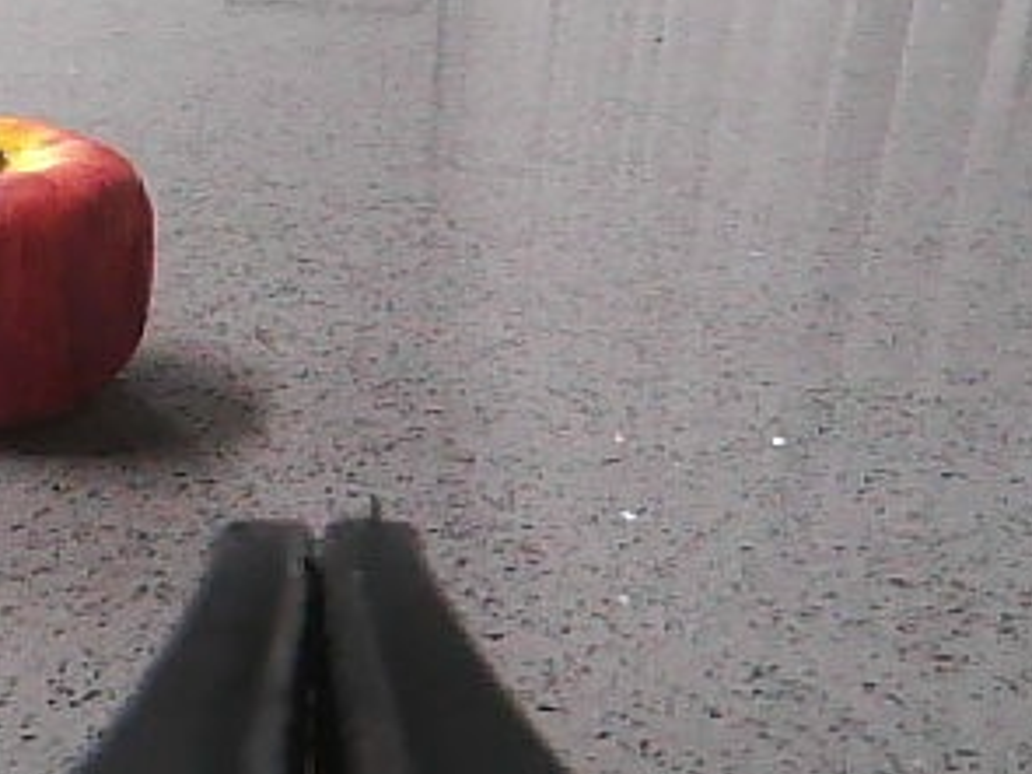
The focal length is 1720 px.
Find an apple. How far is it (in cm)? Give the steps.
Location: (1, 271)
Endpoints: (3, 117), (3, 429)
Size in the image = 429 − 117 = 312 px
Actual size ≈ 7.6 cm
Distance = focal length × actual size / size in the image = 1720 × 7.6 / 312 = 41.9 cm
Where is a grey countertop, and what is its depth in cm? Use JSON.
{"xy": [781, 306], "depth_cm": 49.9}
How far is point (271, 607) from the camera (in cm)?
10.4
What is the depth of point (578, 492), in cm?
39.4
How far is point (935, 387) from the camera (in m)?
0.452
